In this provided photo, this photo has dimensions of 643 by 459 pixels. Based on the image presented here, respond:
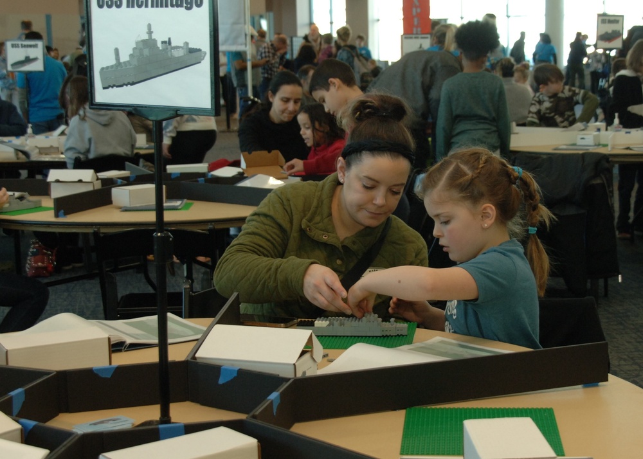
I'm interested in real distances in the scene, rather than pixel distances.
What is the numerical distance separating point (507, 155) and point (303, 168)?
125cm

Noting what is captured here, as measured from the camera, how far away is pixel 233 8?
5906 mm

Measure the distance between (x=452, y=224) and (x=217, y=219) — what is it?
159 cm

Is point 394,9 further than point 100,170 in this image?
Yes

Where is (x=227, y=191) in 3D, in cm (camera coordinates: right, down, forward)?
(-45, -18, 350)

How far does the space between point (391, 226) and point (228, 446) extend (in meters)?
1.27

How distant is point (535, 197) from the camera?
179cm

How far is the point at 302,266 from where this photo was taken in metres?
1.67

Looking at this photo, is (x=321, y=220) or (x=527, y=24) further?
(x=527, y=24)

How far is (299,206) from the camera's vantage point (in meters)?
2.00

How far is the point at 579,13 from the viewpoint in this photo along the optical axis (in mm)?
17250

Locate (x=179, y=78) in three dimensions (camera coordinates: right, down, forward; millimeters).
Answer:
(-195, -207, 992)

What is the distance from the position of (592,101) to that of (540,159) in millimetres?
3122

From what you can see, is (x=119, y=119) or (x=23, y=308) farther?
(x=119, y=119)

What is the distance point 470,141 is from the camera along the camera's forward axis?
4020mm

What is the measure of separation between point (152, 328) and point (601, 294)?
3.30 meters

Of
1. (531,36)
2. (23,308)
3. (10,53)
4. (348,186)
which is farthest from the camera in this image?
(531,36)

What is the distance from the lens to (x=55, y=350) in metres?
1.26

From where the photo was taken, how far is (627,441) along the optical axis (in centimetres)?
108

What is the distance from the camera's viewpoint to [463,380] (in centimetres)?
122

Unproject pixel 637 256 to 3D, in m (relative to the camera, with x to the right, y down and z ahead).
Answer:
(2.21, 0.19, 5.06)

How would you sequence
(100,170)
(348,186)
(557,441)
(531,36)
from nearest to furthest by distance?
(557,441) < (348,186) < (100,170) < (531,36)

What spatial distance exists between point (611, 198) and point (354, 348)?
2.89 m
